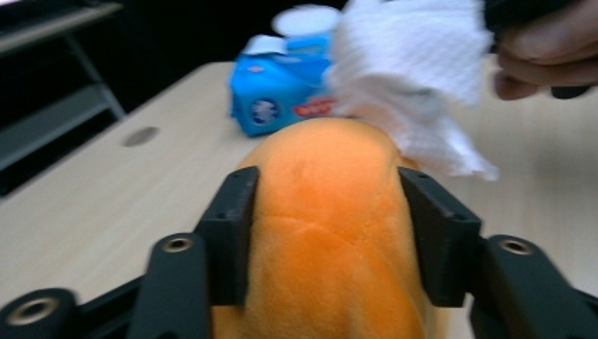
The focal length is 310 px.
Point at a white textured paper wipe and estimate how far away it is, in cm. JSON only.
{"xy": [409, 44], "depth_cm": 11.0}
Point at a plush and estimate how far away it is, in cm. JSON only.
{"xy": [334, 286], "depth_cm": 7.4}
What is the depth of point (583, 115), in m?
0.265
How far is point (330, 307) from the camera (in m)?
0.073
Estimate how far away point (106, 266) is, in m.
0.255
